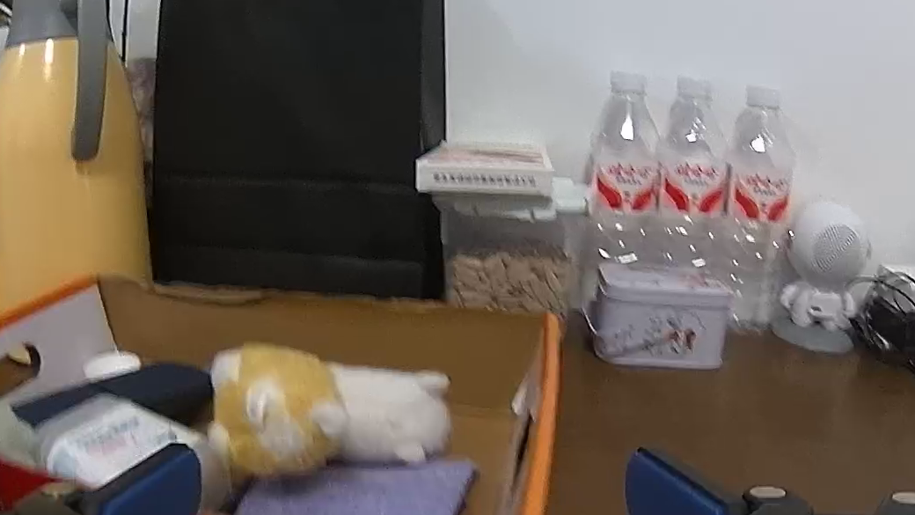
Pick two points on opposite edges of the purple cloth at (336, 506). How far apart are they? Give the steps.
Real size ≈ 9.9 cm
Opposite edges: (237, 506), (461, 506)
Apparent size = 461 − 237 = 224 px
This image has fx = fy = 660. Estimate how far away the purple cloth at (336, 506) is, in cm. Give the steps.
Distance = focal length × real size ÷ apparent size = 660 × 9.9 ÷ 224 = 29.2 cm
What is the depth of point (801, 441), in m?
0.36
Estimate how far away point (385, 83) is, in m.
0.49
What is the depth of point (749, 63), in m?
0.53
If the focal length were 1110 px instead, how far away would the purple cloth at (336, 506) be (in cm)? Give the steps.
Distance = focal length × real size ÷ apparent size = 1110 × 9.9 ÷ 224 = 49.1 cm
